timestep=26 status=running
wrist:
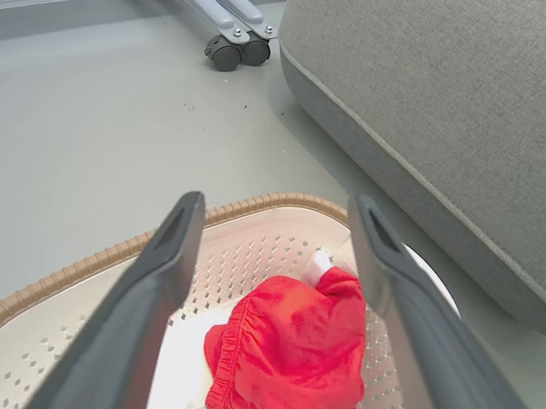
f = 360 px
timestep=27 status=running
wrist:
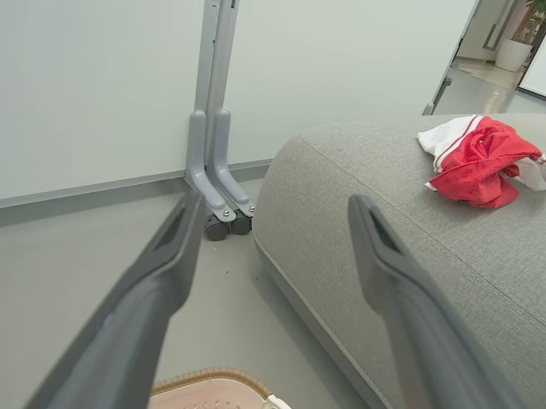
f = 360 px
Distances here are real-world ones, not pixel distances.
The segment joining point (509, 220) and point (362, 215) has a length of 42 cm.
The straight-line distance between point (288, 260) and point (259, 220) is 10 cm.
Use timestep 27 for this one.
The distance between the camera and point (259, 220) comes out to 65 cm.
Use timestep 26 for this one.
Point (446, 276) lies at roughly 48 cm from the camera.
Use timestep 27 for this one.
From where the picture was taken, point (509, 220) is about 43 cm away.
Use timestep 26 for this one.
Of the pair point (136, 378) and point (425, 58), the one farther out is point (425, 58).
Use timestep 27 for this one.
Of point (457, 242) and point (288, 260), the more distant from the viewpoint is point (288, 260).
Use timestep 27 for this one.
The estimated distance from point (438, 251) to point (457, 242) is 2 cm.
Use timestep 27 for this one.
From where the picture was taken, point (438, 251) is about 41 cm away.
